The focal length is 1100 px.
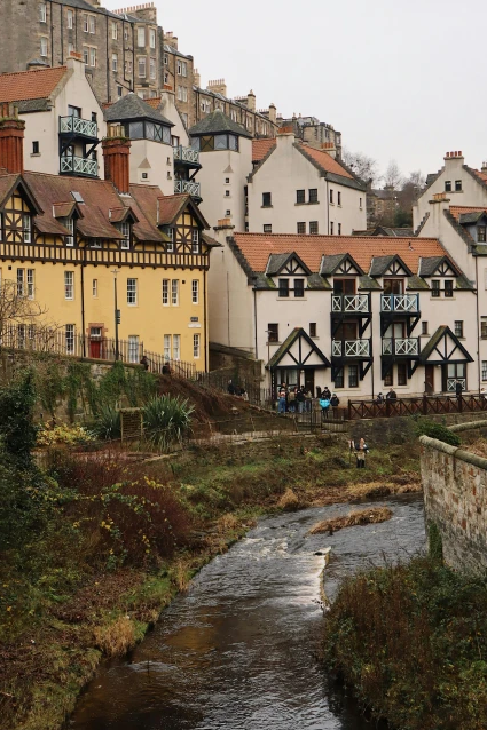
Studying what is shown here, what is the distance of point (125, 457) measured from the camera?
3690 cm

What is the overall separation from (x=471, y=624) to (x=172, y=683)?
5762mm

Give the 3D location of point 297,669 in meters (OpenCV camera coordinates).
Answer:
(1.04, 5.92, 21.53)

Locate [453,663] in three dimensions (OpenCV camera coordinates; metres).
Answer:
(3.47, 4.93, 18.41)

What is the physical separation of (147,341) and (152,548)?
23731mm

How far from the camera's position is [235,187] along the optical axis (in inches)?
2867

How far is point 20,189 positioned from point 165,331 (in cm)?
1084

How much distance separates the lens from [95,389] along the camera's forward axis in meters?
43.7

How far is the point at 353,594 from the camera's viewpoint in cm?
2215

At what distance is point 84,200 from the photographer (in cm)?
5191

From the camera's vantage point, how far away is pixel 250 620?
24.7 m

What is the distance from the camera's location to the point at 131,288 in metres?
52.3

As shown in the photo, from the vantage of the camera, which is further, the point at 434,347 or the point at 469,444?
the point at 434,347

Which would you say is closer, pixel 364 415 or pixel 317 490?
pixel 317 490

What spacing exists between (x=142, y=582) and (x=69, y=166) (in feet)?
119

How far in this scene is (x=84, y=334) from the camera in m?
49.7

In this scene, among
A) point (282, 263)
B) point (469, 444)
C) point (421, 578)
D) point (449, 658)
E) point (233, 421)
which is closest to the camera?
point (449, 658)

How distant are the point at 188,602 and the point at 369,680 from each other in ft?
25.8

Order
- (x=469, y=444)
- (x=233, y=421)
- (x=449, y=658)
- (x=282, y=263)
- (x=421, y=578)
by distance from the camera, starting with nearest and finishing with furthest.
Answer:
1. (x=449, y=658)
2. (x=421, y=578)
3. (x=469, y=444)
4. (x=233, y=421)
5. (x=282, y=263)

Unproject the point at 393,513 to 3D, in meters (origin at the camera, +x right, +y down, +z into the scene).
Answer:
(5.03, 4.98, 37.24)

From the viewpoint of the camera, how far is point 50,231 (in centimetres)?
4777

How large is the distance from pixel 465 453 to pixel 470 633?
471cm

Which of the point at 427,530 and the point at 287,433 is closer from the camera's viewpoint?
the point at 427,530
